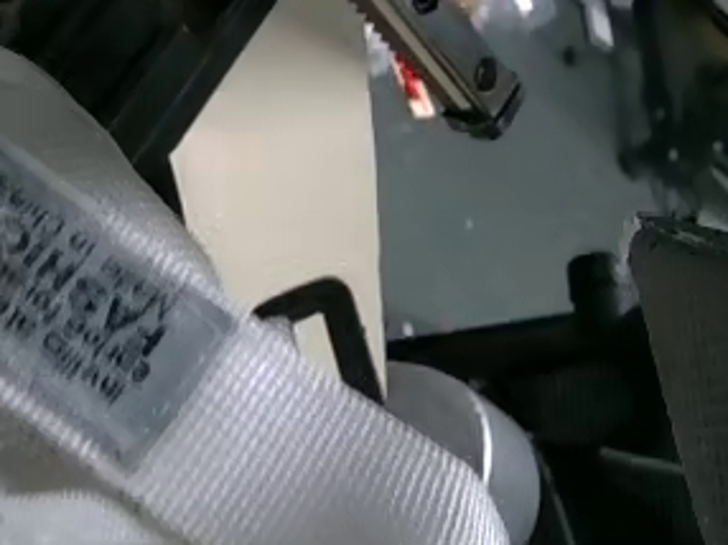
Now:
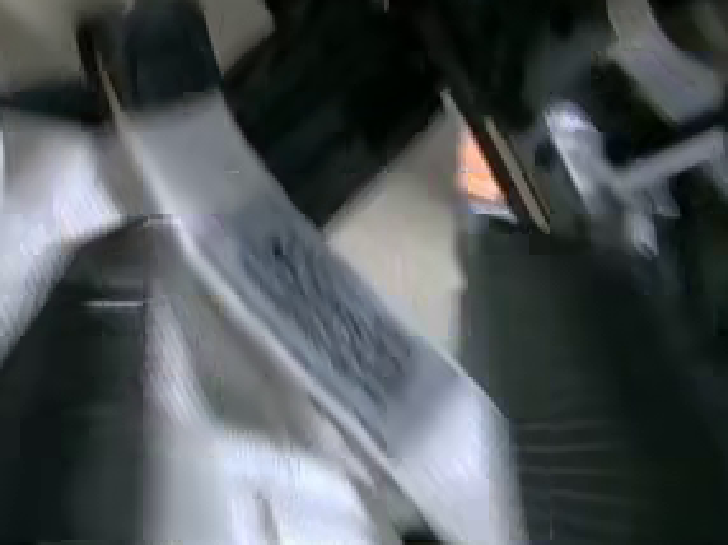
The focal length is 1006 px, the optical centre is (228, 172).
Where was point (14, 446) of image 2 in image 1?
on the gripper
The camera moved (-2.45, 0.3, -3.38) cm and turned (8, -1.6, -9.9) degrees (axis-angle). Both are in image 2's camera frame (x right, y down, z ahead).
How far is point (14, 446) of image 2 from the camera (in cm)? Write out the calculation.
Match in image 1: it moves with the camera, so can't triangulate
Depth ≈ 6.9 cm
